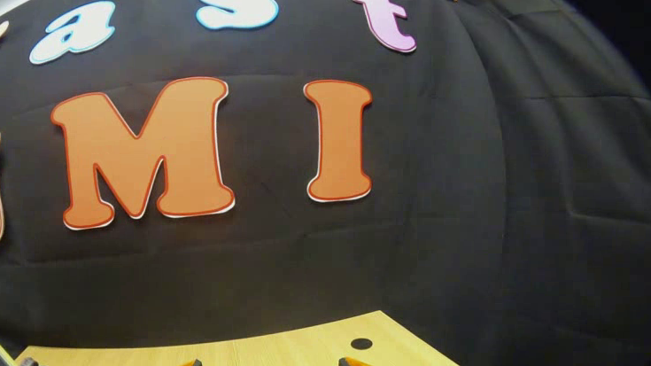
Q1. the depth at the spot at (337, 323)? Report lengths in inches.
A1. 25.9 inches.

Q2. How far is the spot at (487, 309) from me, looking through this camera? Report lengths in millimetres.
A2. 675 millimetres.

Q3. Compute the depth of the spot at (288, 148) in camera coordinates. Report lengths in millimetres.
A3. 564 millimetres.

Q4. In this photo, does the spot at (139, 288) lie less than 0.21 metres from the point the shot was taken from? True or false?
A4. False.

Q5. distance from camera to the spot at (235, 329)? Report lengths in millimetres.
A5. 559 millimetres.

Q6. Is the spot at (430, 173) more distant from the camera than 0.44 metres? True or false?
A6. True.

